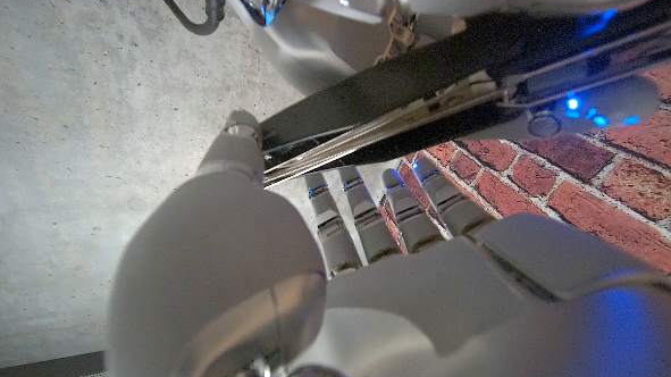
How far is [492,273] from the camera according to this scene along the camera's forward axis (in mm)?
59

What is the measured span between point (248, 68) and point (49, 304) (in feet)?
3.189

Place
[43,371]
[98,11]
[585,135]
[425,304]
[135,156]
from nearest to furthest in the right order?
[425,304] < [585,135] < [98,11] < [135,156] < [43,371]

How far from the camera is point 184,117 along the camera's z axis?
67.2 cm

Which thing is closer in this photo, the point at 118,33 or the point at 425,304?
the point at 425,304

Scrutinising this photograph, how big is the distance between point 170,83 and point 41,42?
0.221m

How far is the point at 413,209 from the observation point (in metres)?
0.121

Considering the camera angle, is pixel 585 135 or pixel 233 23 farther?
pixel 233 23

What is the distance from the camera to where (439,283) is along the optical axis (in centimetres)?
6.2

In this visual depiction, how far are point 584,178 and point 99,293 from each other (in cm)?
137.0

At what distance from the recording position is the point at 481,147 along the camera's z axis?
24.93 inches

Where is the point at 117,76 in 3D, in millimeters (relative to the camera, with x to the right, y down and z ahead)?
(-495, -232, 591)

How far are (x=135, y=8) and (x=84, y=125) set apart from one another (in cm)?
28.5

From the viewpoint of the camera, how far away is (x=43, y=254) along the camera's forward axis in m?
0.744

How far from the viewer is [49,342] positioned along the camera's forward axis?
91.0cm

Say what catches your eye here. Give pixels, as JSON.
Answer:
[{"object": "stapler", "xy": [459, 84]}]

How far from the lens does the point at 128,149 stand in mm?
671

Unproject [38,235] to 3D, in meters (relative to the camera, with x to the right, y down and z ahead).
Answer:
(-0.828, 0.122, 0.714)
